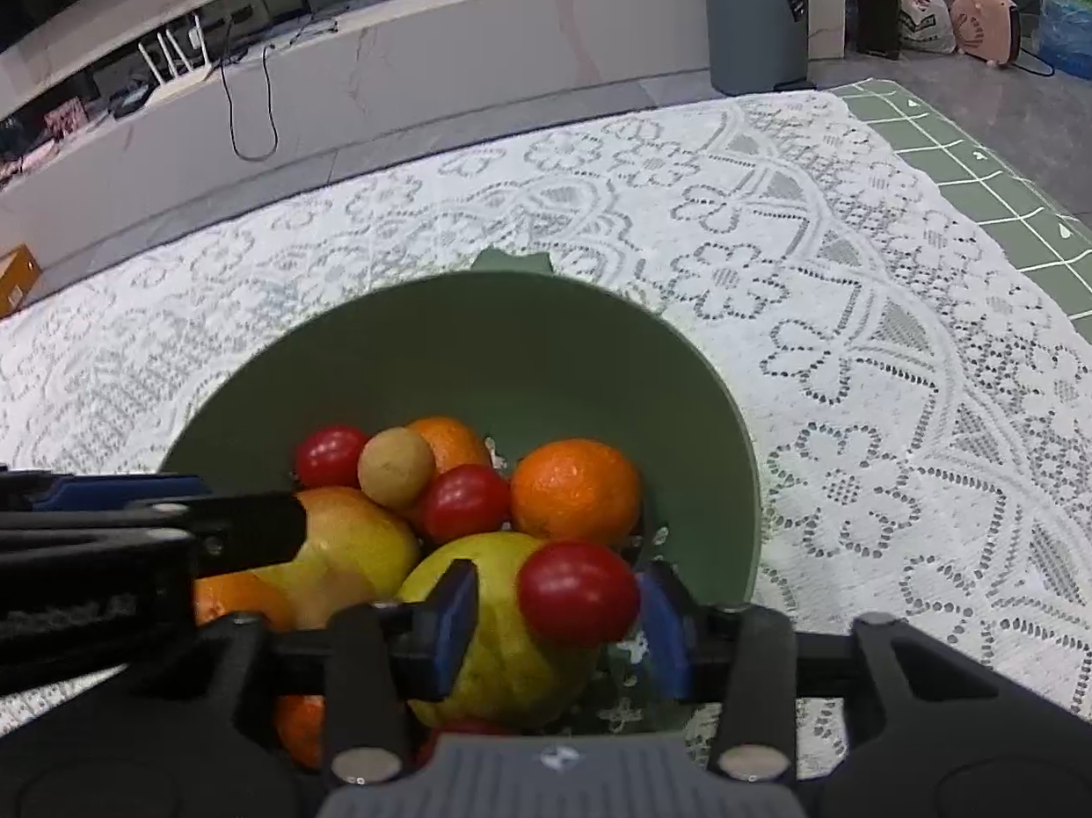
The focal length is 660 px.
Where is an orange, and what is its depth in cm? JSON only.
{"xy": [573, 492], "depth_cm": 21.9}
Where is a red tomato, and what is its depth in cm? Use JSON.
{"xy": [578, 595], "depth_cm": 14.5}
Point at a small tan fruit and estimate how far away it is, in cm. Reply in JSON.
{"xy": [397, 459], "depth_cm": 21.9}
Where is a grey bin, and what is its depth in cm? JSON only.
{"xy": [759, 39], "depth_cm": 129.5}
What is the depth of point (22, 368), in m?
0.435
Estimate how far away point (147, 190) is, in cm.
150.7
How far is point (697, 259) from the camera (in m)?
0.359
